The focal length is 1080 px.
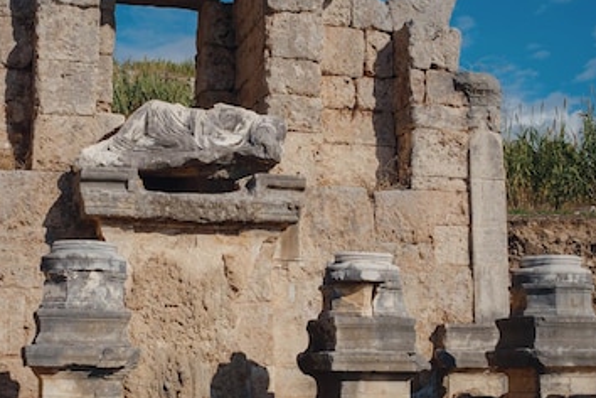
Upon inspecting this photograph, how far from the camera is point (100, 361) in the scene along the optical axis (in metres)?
6.96

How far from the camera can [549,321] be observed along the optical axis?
8.16 metres

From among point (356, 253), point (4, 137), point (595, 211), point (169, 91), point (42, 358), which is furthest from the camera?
point (169, 91)

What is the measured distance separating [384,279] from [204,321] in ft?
5.53

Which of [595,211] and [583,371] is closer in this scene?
[583,371]

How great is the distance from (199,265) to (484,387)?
2760 mm

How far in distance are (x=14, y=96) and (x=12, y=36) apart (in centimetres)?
57

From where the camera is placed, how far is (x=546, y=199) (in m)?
17.7

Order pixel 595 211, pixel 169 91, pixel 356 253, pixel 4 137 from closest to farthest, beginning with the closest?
pixel 356 253 → pixel 4 137 → pixel 595 211 → pixel 169 91

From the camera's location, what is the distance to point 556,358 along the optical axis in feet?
26.3

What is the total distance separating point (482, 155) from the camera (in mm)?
10848

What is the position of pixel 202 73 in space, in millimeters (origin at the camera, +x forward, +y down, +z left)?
(11620, -1347, 1021)

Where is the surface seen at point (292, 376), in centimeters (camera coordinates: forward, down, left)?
(955, 157, 5)

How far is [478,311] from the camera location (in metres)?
10.5

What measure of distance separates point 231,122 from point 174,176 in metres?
0.68

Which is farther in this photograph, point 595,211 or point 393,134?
point 595,211

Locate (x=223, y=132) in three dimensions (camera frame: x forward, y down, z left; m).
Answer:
(9.21, -0.57, 0.64)

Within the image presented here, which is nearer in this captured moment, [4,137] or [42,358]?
[42,358]

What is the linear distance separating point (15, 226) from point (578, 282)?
4.63 meters

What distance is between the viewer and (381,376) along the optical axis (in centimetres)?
773

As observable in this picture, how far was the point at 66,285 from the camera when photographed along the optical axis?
7232mm

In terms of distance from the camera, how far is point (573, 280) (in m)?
8.30

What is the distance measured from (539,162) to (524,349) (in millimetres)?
10518
